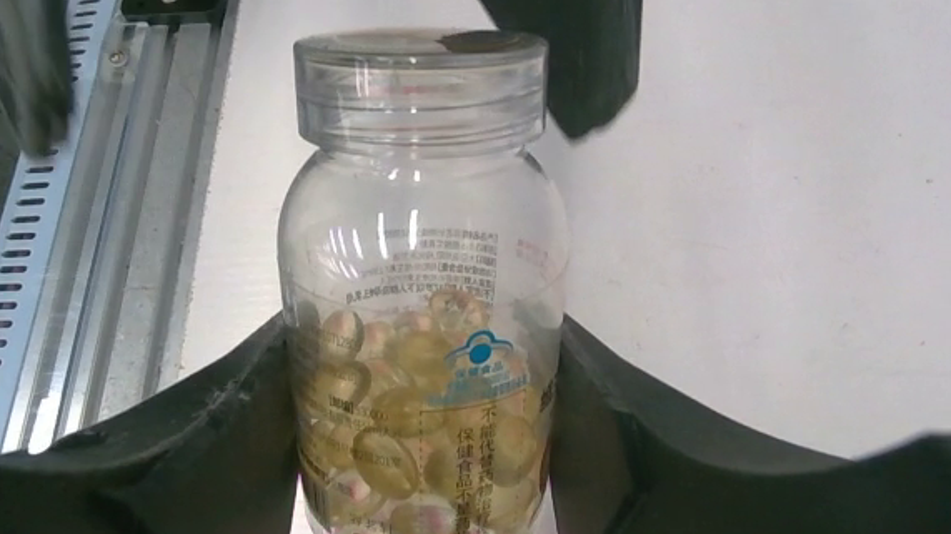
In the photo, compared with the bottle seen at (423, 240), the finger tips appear lower.
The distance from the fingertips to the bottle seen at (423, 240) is 59 millimeters.
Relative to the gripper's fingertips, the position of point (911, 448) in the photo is lower.
